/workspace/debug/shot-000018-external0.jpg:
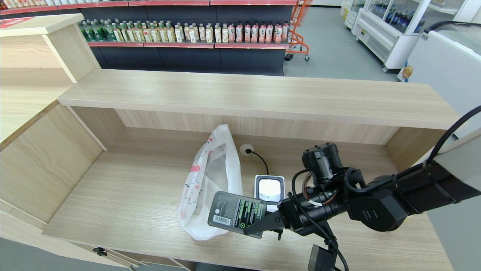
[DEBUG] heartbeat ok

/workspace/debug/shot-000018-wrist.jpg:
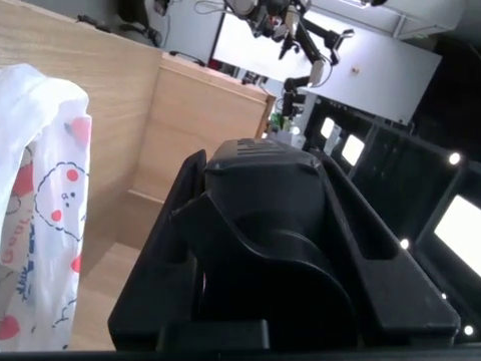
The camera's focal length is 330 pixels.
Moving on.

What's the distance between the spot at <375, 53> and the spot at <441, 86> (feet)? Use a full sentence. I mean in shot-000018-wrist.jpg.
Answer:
The Euclidean distance from the spot at <375, 53> to the spot at <441, 86> measures 3.7 ft.
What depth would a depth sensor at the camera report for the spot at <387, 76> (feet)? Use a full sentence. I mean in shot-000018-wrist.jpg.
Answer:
The scene depth at the spot at <387, 76> is 15.3 ft.
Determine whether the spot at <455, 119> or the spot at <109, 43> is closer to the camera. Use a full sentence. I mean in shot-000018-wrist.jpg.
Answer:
The nearer to the camera, of the spot at <455, 119> and the spot at <109, 43>, is the spot at <109, 43>.
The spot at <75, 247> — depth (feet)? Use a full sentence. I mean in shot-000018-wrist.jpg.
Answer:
The distance from the camera to the spot at <75, 247> is 1.1 ft.
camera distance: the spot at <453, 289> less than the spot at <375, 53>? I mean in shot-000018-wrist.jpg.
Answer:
yes
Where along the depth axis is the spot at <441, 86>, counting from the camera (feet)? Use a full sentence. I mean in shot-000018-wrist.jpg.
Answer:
Seen from the camera, the spot at <441, 86> lies at a depth of 15.6 ft.
